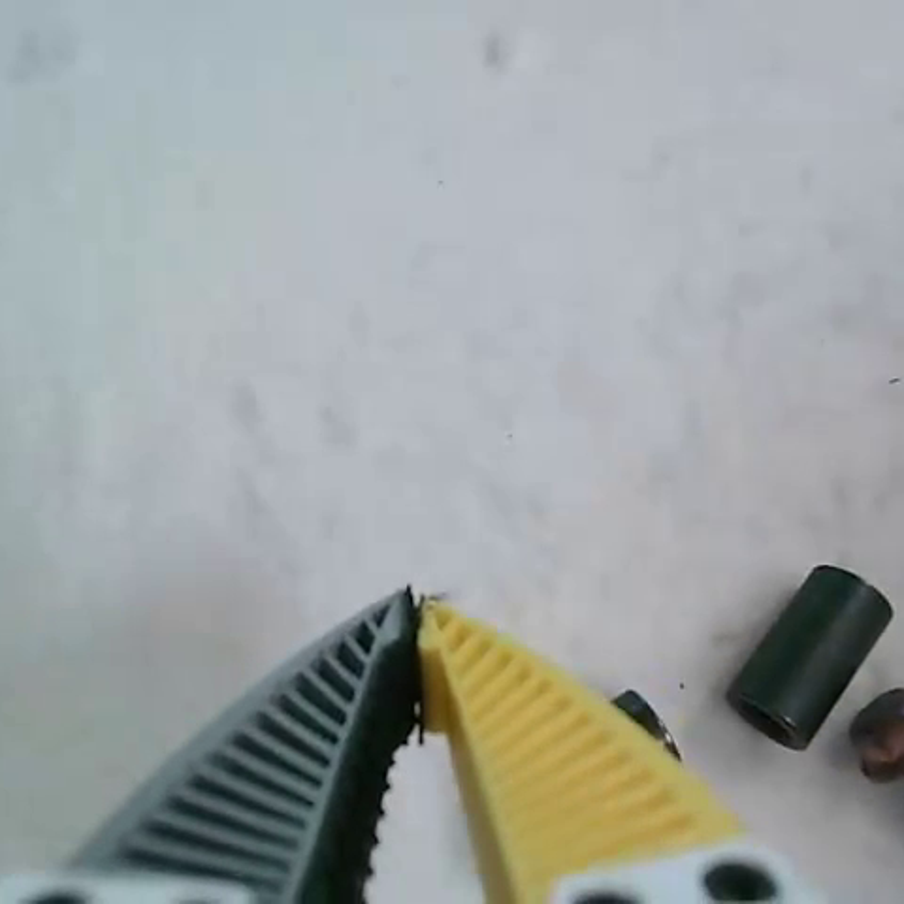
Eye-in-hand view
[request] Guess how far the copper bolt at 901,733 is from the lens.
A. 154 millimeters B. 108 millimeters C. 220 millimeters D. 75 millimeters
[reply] A
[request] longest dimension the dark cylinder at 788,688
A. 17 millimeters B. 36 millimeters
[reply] B
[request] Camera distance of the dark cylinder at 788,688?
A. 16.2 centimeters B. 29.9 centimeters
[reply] A
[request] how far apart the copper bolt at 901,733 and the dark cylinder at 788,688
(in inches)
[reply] 0.8 inches.
